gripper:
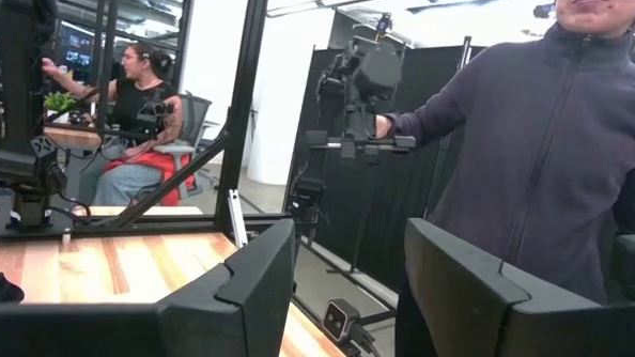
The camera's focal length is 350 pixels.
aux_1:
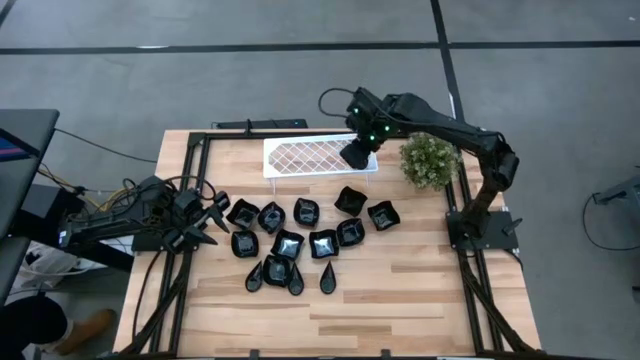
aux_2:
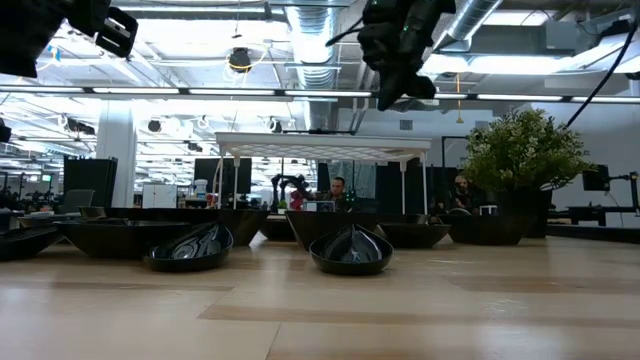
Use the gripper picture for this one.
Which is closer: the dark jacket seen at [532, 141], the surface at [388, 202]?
the dark jacket seen at [532, 141]

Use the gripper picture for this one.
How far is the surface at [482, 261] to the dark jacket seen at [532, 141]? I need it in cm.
around 61.3 centimetres

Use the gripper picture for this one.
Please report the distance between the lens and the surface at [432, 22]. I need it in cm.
around 351.3 centimetres

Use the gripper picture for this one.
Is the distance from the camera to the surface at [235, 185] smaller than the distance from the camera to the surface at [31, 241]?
nope

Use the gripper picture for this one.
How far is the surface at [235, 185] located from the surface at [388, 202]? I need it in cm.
around 163.4 centimetres

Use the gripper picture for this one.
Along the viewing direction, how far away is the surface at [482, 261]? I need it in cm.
around 7.5 centimetres

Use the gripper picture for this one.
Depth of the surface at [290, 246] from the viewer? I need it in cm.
around 9.2 centimetres

